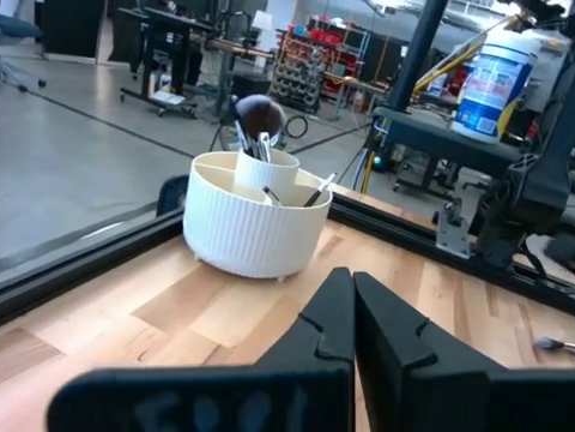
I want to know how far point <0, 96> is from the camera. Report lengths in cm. 342.0 centimetres
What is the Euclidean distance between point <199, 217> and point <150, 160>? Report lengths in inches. 109.1 inches
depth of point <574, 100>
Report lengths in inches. 17.5 inches
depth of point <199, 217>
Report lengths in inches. 14.9 inches
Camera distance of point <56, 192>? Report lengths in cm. 221.7 centimetres
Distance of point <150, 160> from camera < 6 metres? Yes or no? Yes
